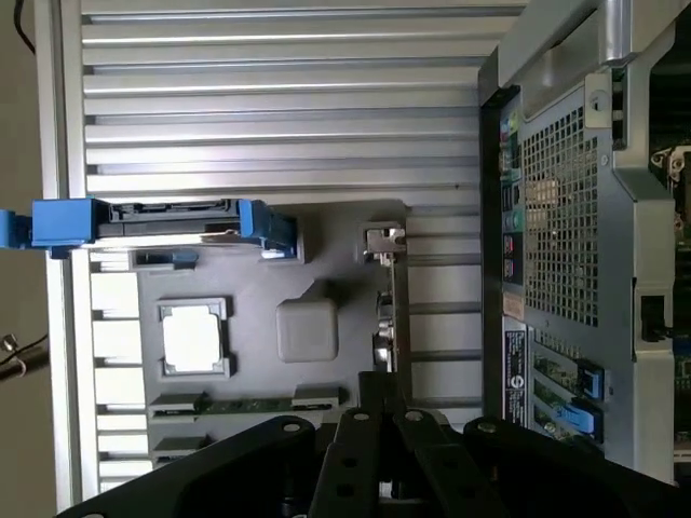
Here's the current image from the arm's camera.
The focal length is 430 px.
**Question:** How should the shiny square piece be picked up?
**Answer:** Gently, by its edges.

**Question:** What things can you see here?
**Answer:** A computer case, a grey board holding a shiny square chip and other parts, a blue-ended clamp-like part, a ribbed metal surface and a black gripper.

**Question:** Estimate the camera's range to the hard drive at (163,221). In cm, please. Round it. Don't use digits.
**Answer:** nineteen centimetres

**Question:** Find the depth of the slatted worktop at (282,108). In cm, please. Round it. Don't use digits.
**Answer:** thirty-five centimetres

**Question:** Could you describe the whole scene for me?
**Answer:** A black gripper reaches over a ribbed silver work surface. A grey board with several parts set out on it lies below, and a metal computer case with a mesh panel stands to the right. Bright light reflects off some of the metal on the left.

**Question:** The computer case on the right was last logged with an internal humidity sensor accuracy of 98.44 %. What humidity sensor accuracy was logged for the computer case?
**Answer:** 98.44 %

